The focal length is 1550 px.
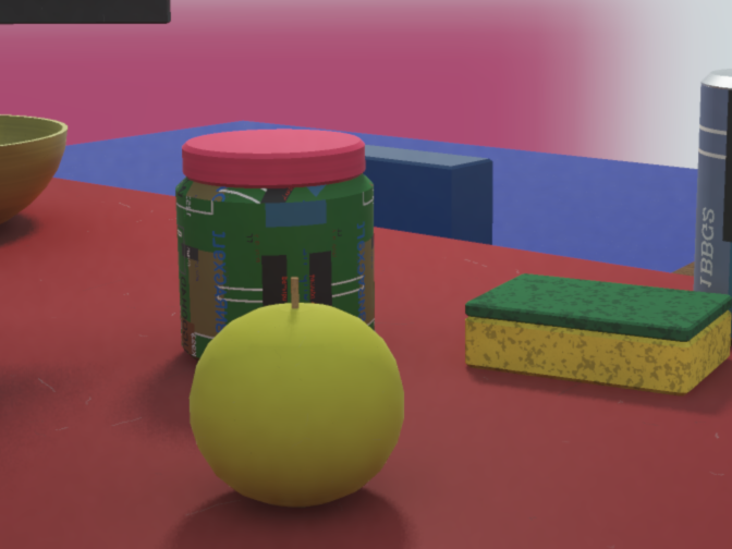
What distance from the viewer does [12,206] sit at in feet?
3.13

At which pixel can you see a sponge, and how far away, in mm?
[599,332], 643 mm

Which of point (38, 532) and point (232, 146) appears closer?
point (38, 532)

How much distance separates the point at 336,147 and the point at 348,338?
0.18 meters

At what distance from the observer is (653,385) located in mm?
634

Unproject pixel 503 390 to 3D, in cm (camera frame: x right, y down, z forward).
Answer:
(5.7, 4.8, 64.3)

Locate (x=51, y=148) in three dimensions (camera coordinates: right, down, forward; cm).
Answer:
(-19.2, -7.7, 95.7)

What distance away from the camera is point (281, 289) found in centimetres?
65.3

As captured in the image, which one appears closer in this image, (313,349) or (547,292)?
(313,349)

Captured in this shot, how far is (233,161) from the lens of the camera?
0.65m

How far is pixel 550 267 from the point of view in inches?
34.22

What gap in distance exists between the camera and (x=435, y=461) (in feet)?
1.84

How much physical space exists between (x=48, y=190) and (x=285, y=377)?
0.69 m

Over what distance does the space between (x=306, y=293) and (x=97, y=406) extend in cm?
9.8

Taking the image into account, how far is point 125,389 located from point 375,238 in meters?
0.33

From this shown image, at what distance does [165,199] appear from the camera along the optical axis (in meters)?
1.09

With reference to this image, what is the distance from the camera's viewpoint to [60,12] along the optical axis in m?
0.74

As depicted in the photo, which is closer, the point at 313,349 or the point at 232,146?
the point at 313,349

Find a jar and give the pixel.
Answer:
[271, 227]
